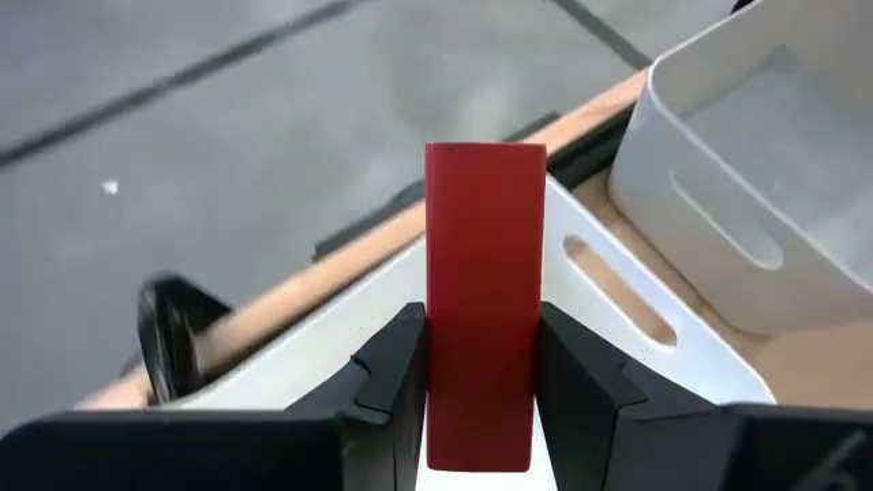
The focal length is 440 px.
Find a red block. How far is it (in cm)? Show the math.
Position in the image: (483, 176)
Edges: (427, 307), (538, 307)
Size in pixels = 538 − 427 = 111 px
Real size ≈ 2.7 cm
Distance from the camera = focal length × real size ÷ size in pixels = 440 × 2.7 ÷ 111 = 10.7 cm
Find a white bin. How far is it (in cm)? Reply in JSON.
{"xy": [741, 184], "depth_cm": 16.9}
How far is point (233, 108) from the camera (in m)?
1.420
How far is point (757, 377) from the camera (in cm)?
13.4
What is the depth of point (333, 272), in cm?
23.8
